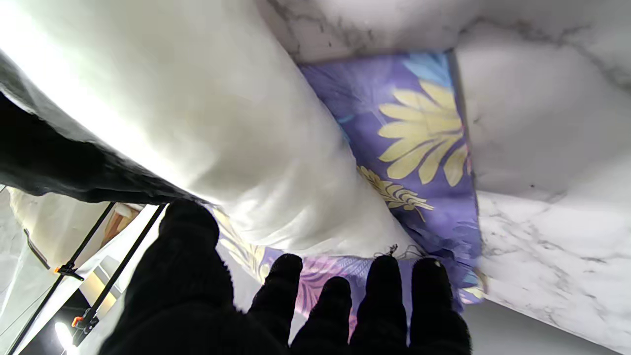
Input: Which lies at the greater depth: the spot at (476, 185) or the spot at (483, 267)? Answer in a sentence.
Output: Comparing how far the spot at (476, 185) and the spot at (483, 267) are from the camera, the farther is the spot at (483, 267).
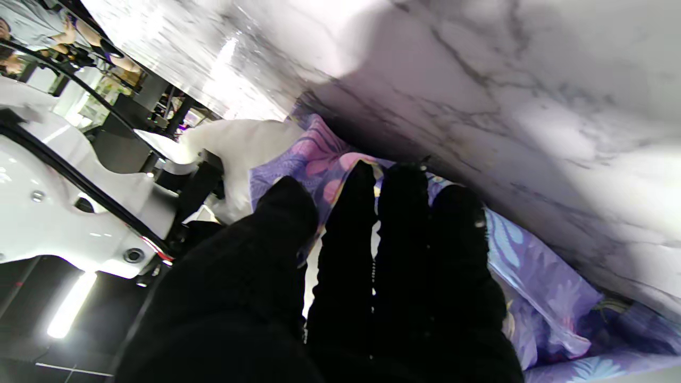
Input: Which lies at the greater depth: the spot at (18, 134) or the spot at (489, 19)? Answer in a sentence.
Output: Comparing how far the spot at (18, 134) and the spot at (489, 19) are from the camera, the farther is the spot at (18, 134).
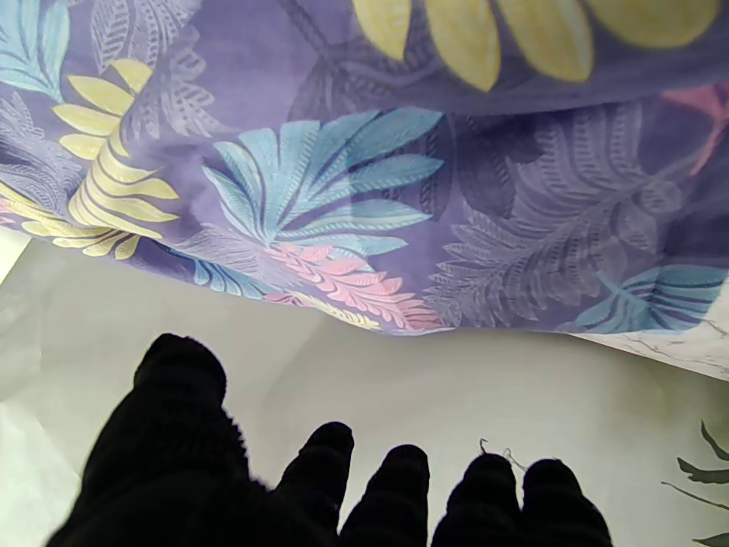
Input: Which lies at the greater depth: the spot at (320, 341) or the spot at (322, 182)? Answer in a sentence.
Output: Comparing how far the spot at (320, 341) and the spot at (322, 182) are from the camera, the farther is the spot at (320, 341).
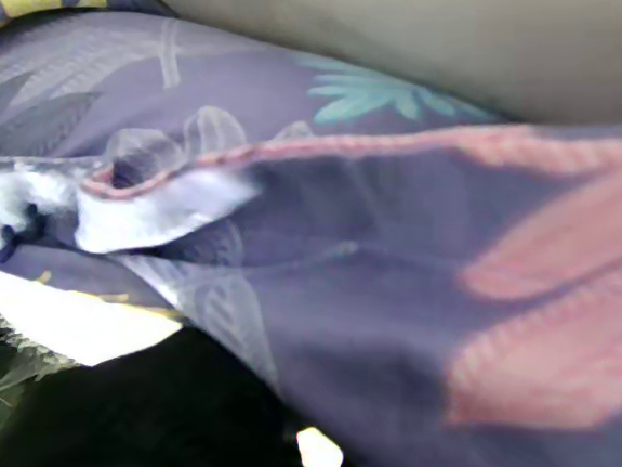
Input: Which lies at the greater depth: the spot at (463, 41) or the spot at (591, 173)? Answer in a sentence.
Output: Comparing how far the spot at (463, 41) and the spot at (591, 173) are from the camera, the farther is the spot at (463, 41).
